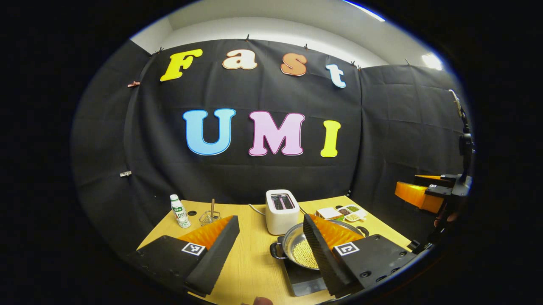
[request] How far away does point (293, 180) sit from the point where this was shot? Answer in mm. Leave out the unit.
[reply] 908
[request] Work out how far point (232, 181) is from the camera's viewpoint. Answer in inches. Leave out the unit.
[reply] 32.9
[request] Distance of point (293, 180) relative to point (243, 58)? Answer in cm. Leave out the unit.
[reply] 104.1
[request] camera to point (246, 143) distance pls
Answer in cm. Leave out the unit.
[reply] 81.7
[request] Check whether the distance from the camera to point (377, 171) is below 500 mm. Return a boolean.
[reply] False
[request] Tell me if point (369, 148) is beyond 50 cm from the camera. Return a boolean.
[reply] True
